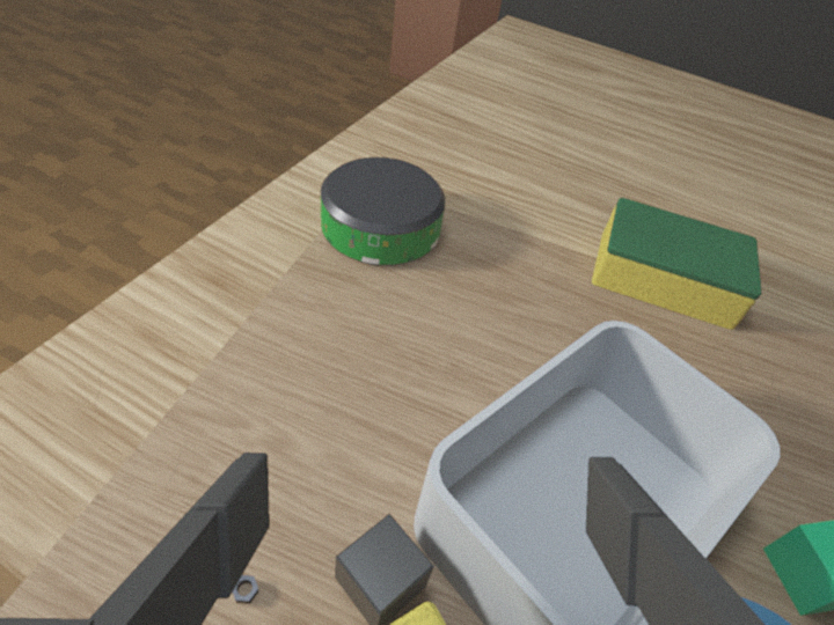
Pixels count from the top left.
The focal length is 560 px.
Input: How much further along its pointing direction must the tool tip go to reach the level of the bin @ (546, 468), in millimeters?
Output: Roughly 124 millimeters
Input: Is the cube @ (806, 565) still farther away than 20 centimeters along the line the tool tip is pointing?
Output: No
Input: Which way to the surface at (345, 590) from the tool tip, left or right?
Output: Left
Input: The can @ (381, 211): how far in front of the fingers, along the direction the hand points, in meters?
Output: Roughly 0.213 meters
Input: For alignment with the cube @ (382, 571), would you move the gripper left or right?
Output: Left
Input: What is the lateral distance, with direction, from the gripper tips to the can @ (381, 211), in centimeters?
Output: 3.0 centimeters to the left
